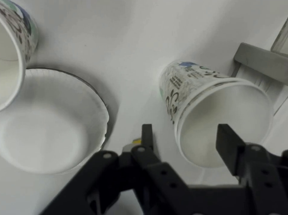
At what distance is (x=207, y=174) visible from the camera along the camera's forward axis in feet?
1.314

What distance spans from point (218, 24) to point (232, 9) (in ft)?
0.073

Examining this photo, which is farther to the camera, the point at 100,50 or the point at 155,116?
the point at 155,116

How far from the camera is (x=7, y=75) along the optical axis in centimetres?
20.6

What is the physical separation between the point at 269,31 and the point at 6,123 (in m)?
0.337

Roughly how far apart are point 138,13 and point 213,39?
0.102 meters

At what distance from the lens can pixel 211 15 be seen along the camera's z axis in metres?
0.265

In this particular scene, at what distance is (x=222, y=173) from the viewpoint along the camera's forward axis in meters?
0.407

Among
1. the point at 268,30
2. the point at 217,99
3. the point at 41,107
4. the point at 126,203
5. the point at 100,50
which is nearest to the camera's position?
the point at 217,99

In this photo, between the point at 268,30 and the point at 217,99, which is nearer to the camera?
the point at 217,99

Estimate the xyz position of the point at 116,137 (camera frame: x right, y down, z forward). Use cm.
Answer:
(-4.0, 4.4, 32.1)

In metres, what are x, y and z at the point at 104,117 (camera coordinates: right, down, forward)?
(-0.050, 0.014, 0.282)

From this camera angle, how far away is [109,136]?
317 mm

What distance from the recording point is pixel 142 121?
31.7cm

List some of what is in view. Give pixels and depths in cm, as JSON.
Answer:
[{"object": "upturned white bowl", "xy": [41, 137], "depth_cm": 24.4}]

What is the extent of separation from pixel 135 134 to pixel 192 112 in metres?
0.142

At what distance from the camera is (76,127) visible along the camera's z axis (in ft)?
0.810

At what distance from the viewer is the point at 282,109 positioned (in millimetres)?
253
